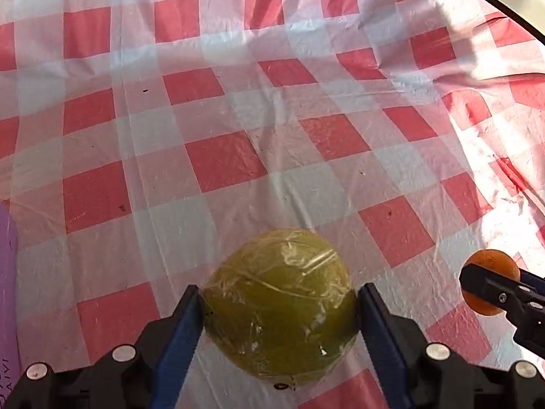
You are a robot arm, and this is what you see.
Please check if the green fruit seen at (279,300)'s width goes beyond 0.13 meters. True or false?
false
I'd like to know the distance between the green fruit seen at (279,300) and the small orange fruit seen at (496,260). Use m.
0.154
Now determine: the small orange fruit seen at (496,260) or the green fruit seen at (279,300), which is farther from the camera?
small orange fruit
